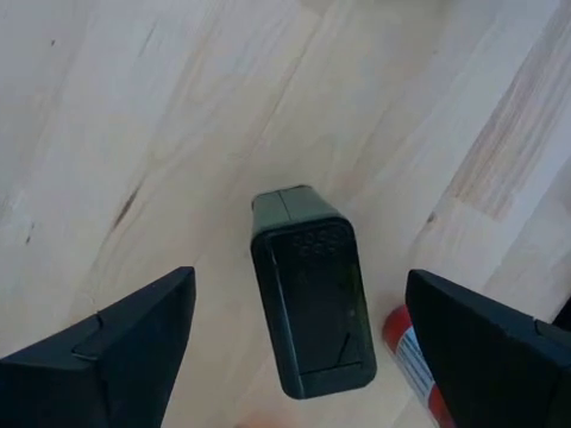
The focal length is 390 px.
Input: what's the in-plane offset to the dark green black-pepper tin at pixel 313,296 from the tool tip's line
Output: right 0.005 meters and down 0.006 meters
